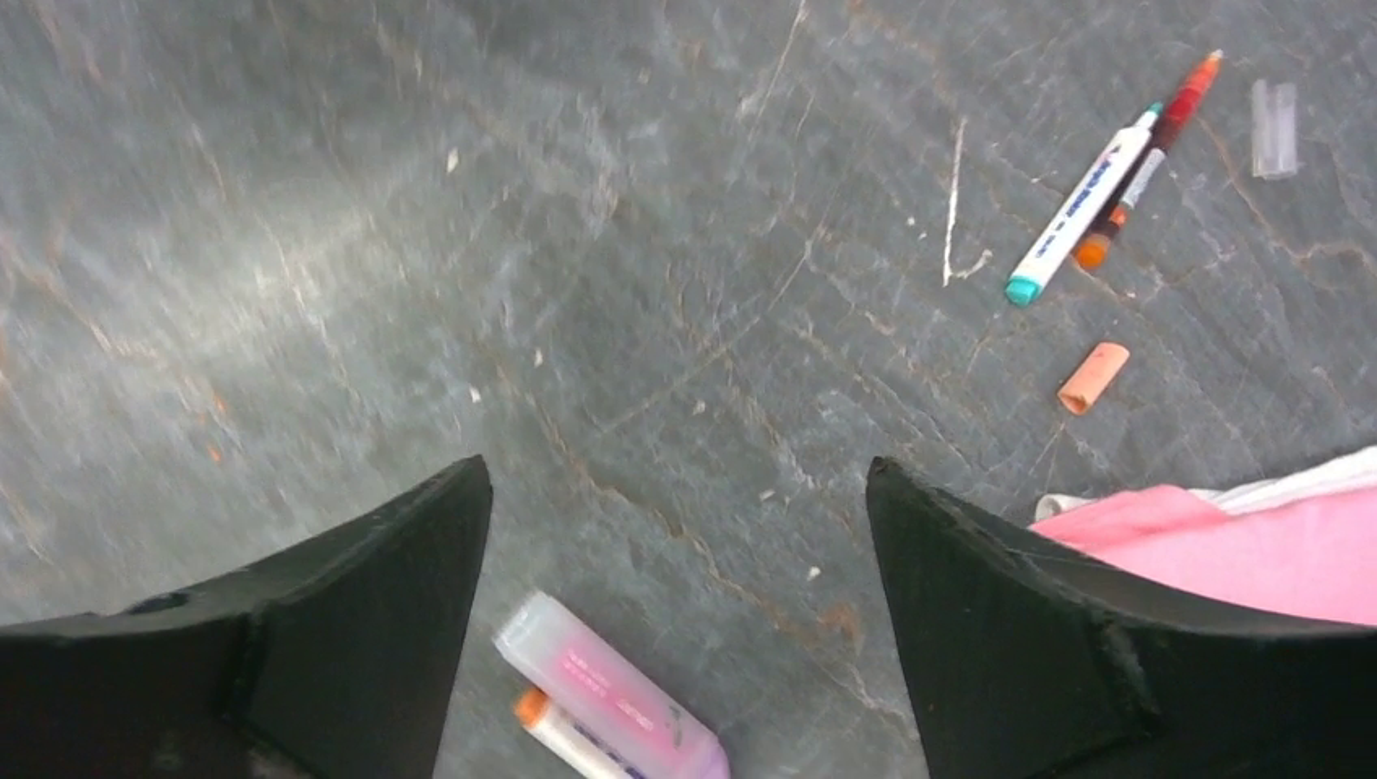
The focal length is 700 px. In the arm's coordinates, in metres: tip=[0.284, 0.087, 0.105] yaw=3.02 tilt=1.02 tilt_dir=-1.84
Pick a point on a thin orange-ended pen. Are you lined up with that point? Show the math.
Thin orange-ended pen: pixel (549, 721)
Going straight down, the gripper lands at: (615, 469)
Offset right in the picture ≈ -0.021 m
Offset up in the picture ≈ -0.078 m
Picture right, in the arm's axes = (cos(yaw), sin(yaw)) = (cos(3.02), sin(3.02)) = (-0.993, 0.121)
Picture up, in the arm's axes = (-sin(yaw), cos(yaw)) = (-0.121, -0.993)
Move = offset right * picture right + offset up * picture up = -0.021 * (-0.993, 0.121) + (-0.078) * (-0.121, -0.993) = (0.030, 0.075) m
New position = tip + move = (0.284, 0.087) + (0.030, 0.075) = (0.314, 0.162) m
Length of the move = sqrt(0.030^2 + 0.075^2) = 0.081 m
Lined up (within 0.02 m)? 0.081 >= 0.02, so no
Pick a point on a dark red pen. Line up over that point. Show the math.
Dark red pen: pixel (1158, 150)
Going straight down, the gripper lands at: (615, 469)
Offset right in the picture ≈ 0.223 m
Offset up in the picture ≈ 0.134 m
Picture right, in the arm's axes = (cos(yaw), sin(yaw)) = (cos(3.02), sin(3.02)) = (-0.993, 0.121)
Picture up, in the arm's axes = (-sin(yaw), cos(yaw)) = (-0.121, -0.993)
Move = offset right * picture right + offset up * picture up = 0.223 * (-0.993, 0.121) + 0.134 * (-0.121, -0.993) = (-0.238, -0.106) m
New position = tip + move = (0.284, 0.087) + (-0.238, -0.106) = (0.046, -0.019) m
Length of the move = sqrt((-0.238)^2 + (-0.106)^2) = 0.261 m
Already lined up (within 0.02 m)? 0.261 >= 0.02, so no
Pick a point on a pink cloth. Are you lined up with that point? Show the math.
Pink cloth: pixel (1236, 544)
Going straight down, the gripper lands at: (615, 469)
Offset right in the picture ≈ 0.226 m
Offset up in the picture ≈ -0.027 m
Picture right, in the arm's axes = (cos(yaw), sin(yaw)) = (cos(3.02), sin(3.02)) = (-0.993, 0.121)
Picture up, in the arm's axes = (-sin(yaw), cos(yaw)) = (-0.121, -0.993)
Move = offset right * picture right + offset up * picture up = 0.226 * (-0.993, 0.121) + (-0.027) * (-0.121, -0.993) = (-0.221, 0.054) m
New position = tip + move = (0.284, 0.087) + (-0.221, 0.054) = (0.063, 0.141) m
Length of the move = sqrt((-0.221)^2 + 0.054^2) = 0.228 m
Lined up (within 0.02 m)? 0.228 >= 0.02, so no
